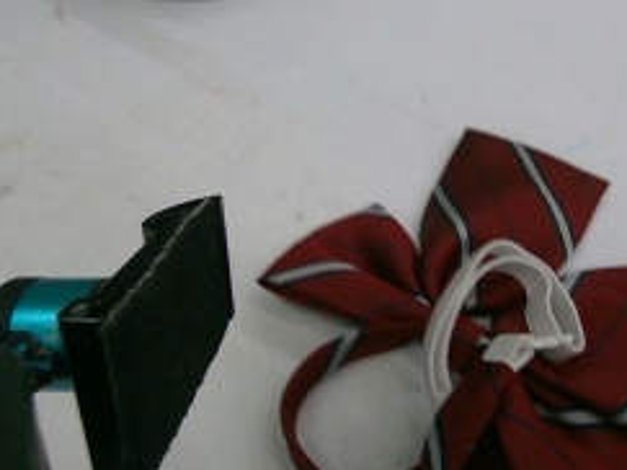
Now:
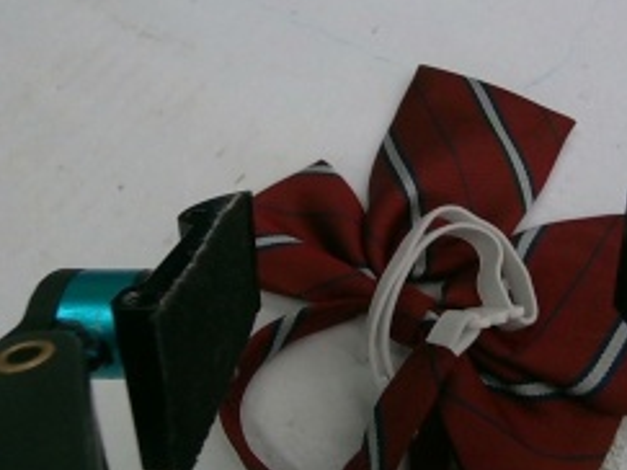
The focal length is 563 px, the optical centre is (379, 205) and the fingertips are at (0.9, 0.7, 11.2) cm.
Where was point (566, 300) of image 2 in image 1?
[610, 335]
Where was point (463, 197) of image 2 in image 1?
[509, 241]
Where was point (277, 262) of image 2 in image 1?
[338, 286]
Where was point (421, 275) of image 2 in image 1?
[473, 307]
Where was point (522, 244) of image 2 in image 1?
[565, 284]
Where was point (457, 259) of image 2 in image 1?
[506, 295]
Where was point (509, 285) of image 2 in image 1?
[557, 315]
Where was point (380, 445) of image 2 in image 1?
[442, 452]
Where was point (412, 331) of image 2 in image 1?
[465, 355]
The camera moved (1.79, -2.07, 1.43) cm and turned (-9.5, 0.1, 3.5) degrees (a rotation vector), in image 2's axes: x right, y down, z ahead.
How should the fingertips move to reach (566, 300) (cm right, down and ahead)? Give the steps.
In image 1: (610, 335)
Lens distortion: small
Corrected for the turn = (610, 335) rotated by (9.5, -0.1, -3.5) degrees = (608, 226)
Parallax in y = 226 - 300 = -74 px
Pixels from centre = 226 - 205 = 21 px
Depth = (focal length × move down - pixels from centre × move ahead) / parallax = (563 × (-2.07) - 21 × 1.43) / (-74) = (-1165.41 - 30.03) / (-74) = -1195.44 / (-74) = 16.2 cm
Right of the camera = (x - centre x) × depth / focal length = (566 - 379) × 16.2 / 563 = 5.4 cm
Down from the camera = (y - centre y) × depth / focal length = (300 - 205) × 16.2 / 563 = 2.7 cm
From the fingertips = (right, down, depth) - fingertips = (5.4, 2.7, 16.2) - (0.9, 0.7, 11.2) = (4.5, 2.0, 5.0) cm
Between the fingers? no
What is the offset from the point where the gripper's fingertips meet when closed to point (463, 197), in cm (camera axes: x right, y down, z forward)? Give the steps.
In image 1: (509, 241)
Lens distortion: small
Corrected for the turn = (509, 241) rotated by (9.5, -0.1, -3.5) degrees = (508, 139)
Parallax in y = 139 - 197 = -58 px
Pixels from centre = 139 - 205 = -66 px
Depth = (focal length × move down - pixels from centre × move ahead) / parallax = (563 × (-2.07) - (-66) × 1.43) / (-58) = (-1165.41 - (-94.38)) / (-58) = -1071.03 / (-58) = 18.5 cm
Right of the camera = (x - centre x) × depth / focal length = (463 - 379) × 18.5 / 563 = 2.8 cm
Down from the camera = (y - centre y) × depth / focal length = (197 - 205) × 18.5 / 563 = -0.3 cm
From the fingertips = (right, down, depth) - fingertips = (2.8, -0.3, 18.5) - (0.9, 0.7, 11.2) = (1.9, -1.0, 7.3) cm
Between the fingers? no
